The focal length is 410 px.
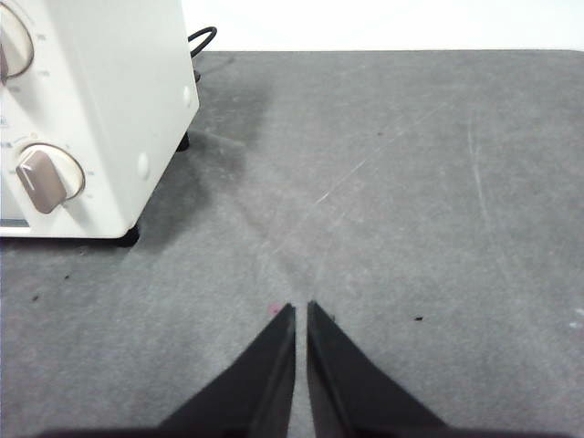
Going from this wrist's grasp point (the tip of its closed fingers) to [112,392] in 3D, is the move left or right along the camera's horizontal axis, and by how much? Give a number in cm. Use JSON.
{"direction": "left", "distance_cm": 9.9}

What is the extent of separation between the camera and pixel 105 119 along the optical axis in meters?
0.236

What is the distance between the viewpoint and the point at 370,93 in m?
0.525

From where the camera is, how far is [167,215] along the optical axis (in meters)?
0.332

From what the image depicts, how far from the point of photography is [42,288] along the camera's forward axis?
27.3 cm

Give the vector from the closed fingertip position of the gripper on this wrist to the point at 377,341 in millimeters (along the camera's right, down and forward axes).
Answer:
(44, 42, 116)

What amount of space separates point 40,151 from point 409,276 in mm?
236

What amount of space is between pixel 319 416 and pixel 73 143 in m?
0.203

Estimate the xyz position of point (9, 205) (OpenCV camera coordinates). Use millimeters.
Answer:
(-184, -8, 263)

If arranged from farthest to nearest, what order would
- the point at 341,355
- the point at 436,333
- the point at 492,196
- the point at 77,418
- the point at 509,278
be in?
the point at 492,196, the point at 509,278, the point at 436,333, the point at 77,418, the point at 341,355

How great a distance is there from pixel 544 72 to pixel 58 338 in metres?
0.647

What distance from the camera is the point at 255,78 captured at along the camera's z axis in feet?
1.869

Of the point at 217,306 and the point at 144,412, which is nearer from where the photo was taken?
the point at 144,412

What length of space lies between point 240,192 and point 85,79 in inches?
6.43

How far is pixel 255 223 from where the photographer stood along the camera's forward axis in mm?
324

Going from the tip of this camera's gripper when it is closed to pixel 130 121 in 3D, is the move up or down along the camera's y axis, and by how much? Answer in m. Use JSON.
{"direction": "up", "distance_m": 0.091}

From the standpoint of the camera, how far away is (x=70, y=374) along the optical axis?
0.738 ft

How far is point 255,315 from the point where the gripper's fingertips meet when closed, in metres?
0.139

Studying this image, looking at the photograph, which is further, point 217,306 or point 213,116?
point 213,116

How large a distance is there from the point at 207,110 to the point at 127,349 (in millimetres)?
323

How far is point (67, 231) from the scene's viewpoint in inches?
10.57

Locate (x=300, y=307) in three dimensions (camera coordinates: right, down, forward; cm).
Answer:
(0.1, 5.7, 25.8)

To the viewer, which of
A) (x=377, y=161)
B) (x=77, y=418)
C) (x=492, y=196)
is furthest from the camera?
(x=377, y=161)

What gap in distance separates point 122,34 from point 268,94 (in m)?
0.285

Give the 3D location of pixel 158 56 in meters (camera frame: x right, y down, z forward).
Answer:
(-0.105, -0.121, 0.309)

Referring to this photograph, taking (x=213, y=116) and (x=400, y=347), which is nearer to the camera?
(x=400, y=347)

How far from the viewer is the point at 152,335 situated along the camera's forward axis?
0.801 ft
